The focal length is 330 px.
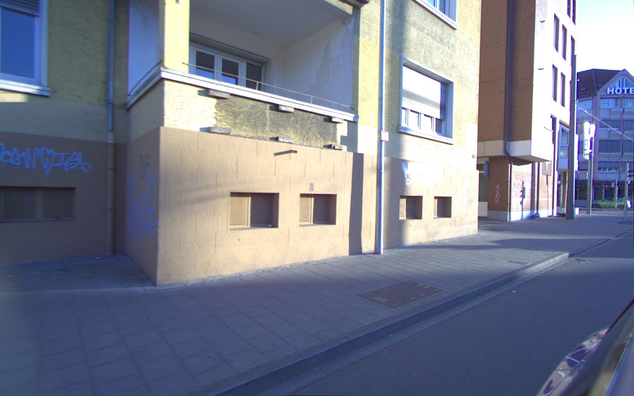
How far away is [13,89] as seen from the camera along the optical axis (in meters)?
5.47

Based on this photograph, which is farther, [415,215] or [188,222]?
[415,215]

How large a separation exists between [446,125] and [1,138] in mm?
10316

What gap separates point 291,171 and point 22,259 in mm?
4794

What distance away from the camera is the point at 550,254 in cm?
766

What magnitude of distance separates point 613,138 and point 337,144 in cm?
6015

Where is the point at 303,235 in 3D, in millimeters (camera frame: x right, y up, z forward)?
(-174, -751, 6238)

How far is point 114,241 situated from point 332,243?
13.9ft

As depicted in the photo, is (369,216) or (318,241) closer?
(318,241)

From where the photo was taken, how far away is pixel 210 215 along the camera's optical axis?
5.05 meters

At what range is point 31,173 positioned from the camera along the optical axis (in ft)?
18.4

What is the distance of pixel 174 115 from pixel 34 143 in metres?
2.95

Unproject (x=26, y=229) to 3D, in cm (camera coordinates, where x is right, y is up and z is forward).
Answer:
(-486, -57, 558)

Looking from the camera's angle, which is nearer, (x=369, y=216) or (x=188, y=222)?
(x=188, y=222)

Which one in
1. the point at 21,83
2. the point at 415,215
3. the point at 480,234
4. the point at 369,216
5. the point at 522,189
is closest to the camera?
the point at 21,83

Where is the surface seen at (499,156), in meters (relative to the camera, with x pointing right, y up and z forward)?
(9.88, 1.90, 17.31)

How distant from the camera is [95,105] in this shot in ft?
20.4

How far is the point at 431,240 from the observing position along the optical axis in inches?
352

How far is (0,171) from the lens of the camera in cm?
536

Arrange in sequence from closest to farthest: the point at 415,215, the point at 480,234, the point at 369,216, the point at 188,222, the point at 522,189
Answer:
the point at 188,222, the point at 369,216, the point at 415,215, the point at 480,234, the point at 522,189

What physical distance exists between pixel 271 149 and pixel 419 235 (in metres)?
5.04

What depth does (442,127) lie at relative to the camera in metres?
10.1

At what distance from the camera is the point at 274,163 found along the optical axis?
5765mm
